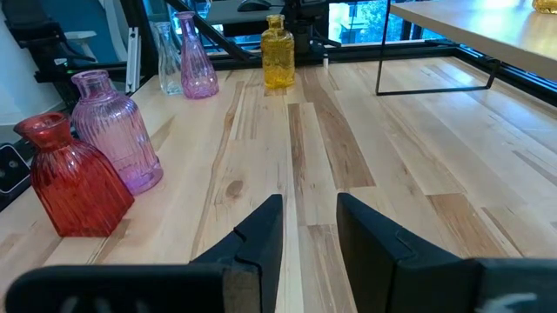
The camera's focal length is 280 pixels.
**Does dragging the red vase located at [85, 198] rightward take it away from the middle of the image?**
No.

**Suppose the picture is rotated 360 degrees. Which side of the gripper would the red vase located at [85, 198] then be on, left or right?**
Left.

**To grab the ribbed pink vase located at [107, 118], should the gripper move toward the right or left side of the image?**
Left.

